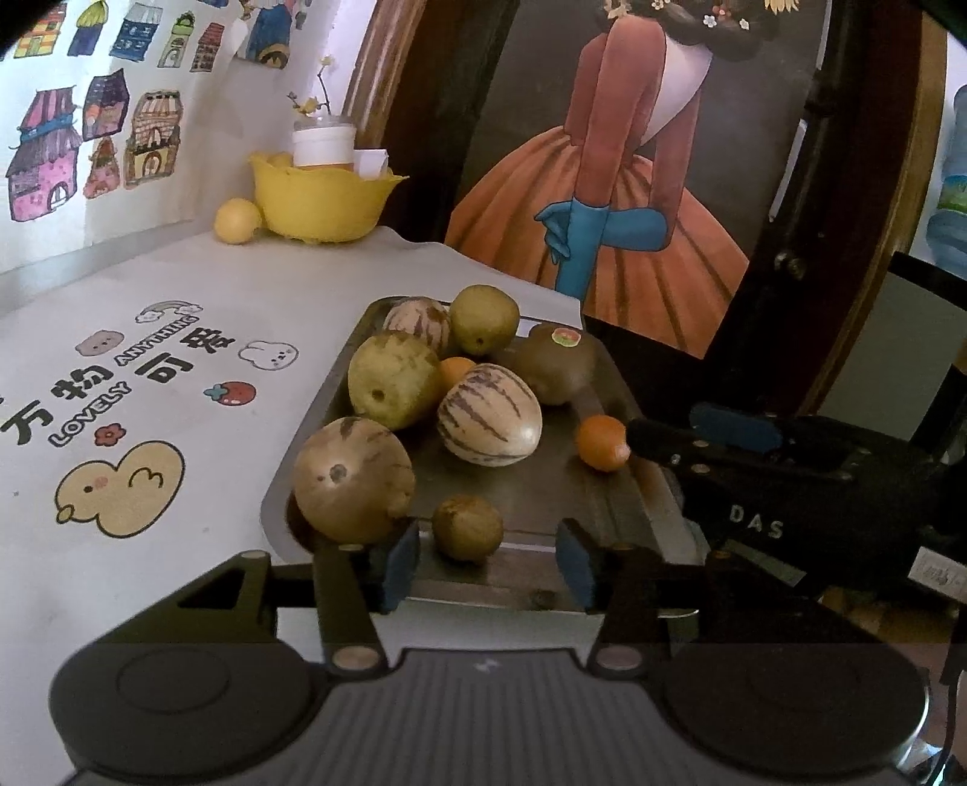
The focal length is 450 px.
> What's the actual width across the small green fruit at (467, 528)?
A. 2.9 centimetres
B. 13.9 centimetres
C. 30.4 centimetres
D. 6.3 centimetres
A. 2.9 centimetres
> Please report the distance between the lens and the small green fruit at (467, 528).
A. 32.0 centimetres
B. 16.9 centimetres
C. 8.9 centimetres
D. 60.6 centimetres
B. 16.9 centimetres
